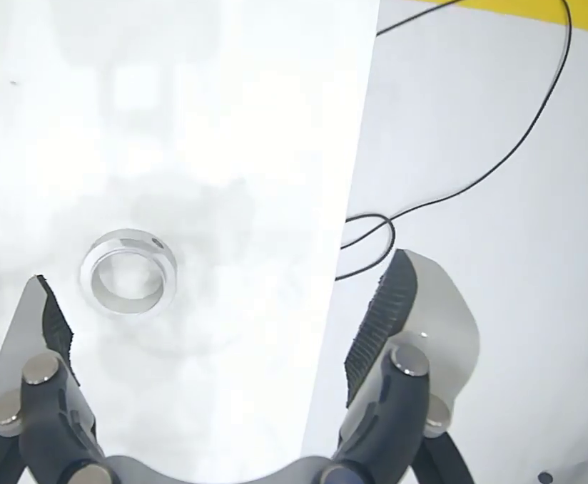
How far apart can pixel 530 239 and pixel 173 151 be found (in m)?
1.159

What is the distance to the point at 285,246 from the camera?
0.196m

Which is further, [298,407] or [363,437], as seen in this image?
[298,407]

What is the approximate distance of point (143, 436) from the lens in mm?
223

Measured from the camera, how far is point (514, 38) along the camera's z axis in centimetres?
83.9

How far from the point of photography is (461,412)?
1222mm

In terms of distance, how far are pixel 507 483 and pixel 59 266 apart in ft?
6.159

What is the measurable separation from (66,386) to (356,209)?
84.2cm

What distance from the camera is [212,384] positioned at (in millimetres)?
221

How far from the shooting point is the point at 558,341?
49.29 inches

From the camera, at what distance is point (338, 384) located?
3.458 feet

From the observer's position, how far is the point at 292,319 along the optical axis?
8.53 inches

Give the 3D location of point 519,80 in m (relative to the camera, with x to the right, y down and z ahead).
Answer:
(0.539, -0.383, 0.882)

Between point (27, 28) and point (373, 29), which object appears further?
point (373, 29)

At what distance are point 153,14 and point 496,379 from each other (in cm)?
141.0

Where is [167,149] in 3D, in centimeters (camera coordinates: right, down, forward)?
(-6.1, -4.3, 15.8)

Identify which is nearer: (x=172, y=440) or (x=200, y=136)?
(x=200, y=136)
